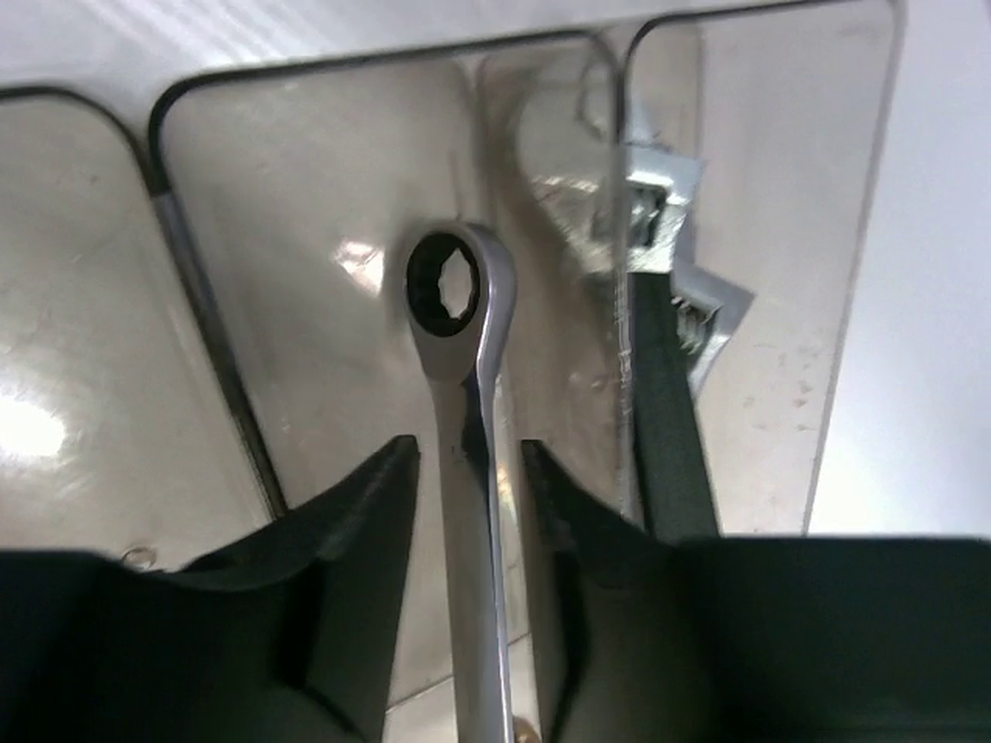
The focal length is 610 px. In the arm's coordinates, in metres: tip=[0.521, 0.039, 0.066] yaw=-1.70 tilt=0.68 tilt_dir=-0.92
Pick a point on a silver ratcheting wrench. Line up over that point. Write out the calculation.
Silver ratcheting wrench: pixel (462, 310)
Going straight down, the gripper lands at: (467, 450)
Gap right in the picture: about 0.005 m
Gap up in the picture: about 0.032 m
Picture right, in the arm's axes = (cos(yaw), sin(yaw)) = (cos(-1.70), sin(-1.70)) = (-0.129, -0.992)
Picture up, in the arm's axes = (-sin(yaw), cos(yaw)) = (0.992, -0.129)
Move = gap right * picture right + gap up * picture up = 0.005 * (-0.129, -0.992) + 0.032 * (0.992, -0.129) = (0.031, -0.009) m
New position = tip + move = (0.521, 0.039) + (0.031, -0.009) = (0.552, 0.030) m
Distance to move = sqrt(0.031^2 + (-0.009)^2) = 0.032 m
Already lined up (within 0.02 m)? 0.032 >= 0.02, so no
